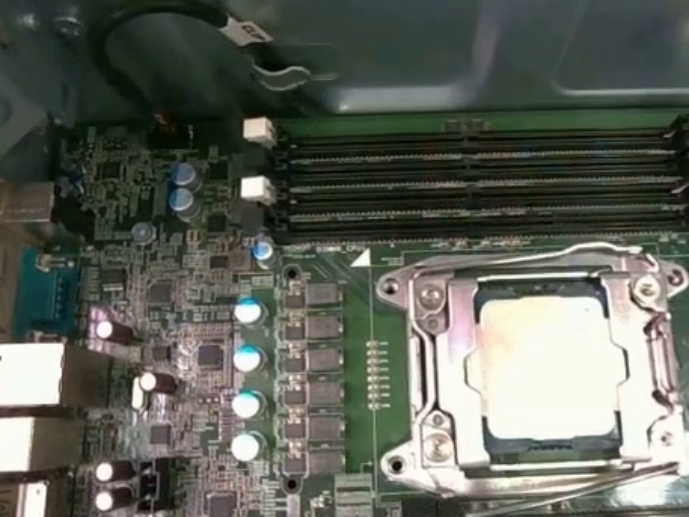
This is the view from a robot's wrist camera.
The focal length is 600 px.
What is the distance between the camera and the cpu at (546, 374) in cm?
The image puts the cpu at (546, 374) at a depth of 17.6 cm.
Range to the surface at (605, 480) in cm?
The estimated depth of the surface at (605, 480) from the camera is 17.1 cm.
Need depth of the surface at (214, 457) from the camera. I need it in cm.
The surface at (214, 457) lies at roughly 18.5 cm from the camera.
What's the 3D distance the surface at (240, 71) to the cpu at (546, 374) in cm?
distance from the surface at (240, 71) to the cpu at (546, 374) is roughly 13.3 cm
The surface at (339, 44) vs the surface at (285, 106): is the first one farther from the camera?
nope
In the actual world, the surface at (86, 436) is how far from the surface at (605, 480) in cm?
Measured in 3D, the distance from the surface at (86, 436) to the surface at (605, 480) is 16.0 cm.
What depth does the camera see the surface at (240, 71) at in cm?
The surface at (240, 71) is at a depth of 19.2 cm.
